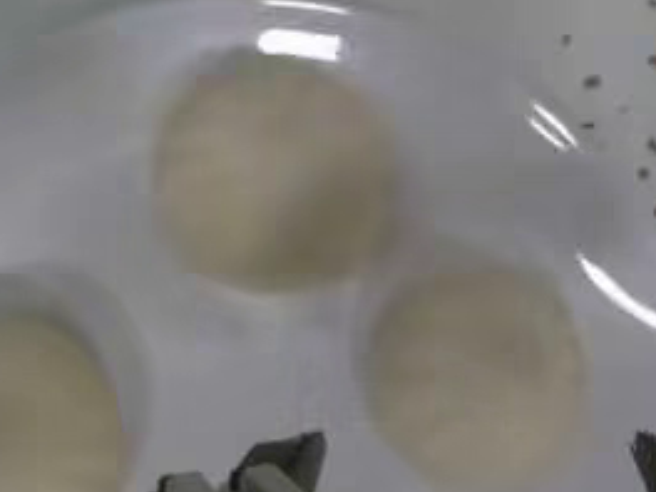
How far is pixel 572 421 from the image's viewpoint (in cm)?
30.7

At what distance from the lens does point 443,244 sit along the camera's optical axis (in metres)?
0.307

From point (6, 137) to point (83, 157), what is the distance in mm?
23

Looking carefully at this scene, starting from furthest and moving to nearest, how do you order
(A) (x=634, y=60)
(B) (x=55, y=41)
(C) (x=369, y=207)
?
(A) (x=634, y=60), (C) (x=369, y=207), (B) (x=55, y=41)

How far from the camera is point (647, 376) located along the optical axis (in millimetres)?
311

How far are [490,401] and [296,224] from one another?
9.8cm

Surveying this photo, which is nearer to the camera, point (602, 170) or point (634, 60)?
point (602, 170)

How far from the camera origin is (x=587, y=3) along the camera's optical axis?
338 mm

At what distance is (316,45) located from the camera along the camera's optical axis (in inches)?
11.65

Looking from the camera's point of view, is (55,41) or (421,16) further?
(421,16)

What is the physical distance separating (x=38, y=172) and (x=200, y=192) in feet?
0.167

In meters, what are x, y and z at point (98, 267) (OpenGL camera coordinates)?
(-0.074, -0.007, -0.283)

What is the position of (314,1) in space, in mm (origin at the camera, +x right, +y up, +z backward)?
(-4, 88, -296)

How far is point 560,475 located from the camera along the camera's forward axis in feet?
0.997

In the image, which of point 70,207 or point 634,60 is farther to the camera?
point 634,60

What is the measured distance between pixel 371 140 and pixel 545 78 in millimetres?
84

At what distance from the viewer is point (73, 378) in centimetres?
27.6

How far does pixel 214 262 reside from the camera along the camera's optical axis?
29.1 cm

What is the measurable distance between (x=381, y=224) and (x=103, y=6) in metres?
0.125

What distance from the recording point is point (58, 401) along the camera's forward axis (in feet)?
0.902

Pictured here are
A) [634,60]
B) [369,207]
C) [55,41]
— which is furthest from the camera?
[634,60]

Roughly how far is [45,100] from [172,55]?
0.043 meters

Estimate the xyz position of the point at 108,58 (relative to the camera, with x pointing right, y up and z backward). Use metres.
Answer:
(-0.071, 0.062, -0.282)
